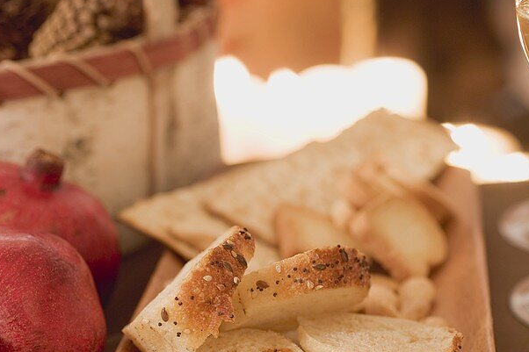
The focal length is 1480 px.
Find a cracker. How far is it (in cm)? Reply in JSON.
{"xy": [324, 169], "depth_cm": 83.3}
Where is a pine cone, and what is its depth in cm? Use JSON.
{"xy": [94, 16], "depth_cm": 75.7}
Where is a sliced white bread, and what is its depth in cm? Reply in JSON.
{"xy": [378, 351], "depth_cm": 60.2}
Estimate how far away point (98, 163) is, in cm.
77.4
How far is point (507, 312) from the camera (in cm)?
72.0
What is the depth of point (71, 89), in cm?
73.9
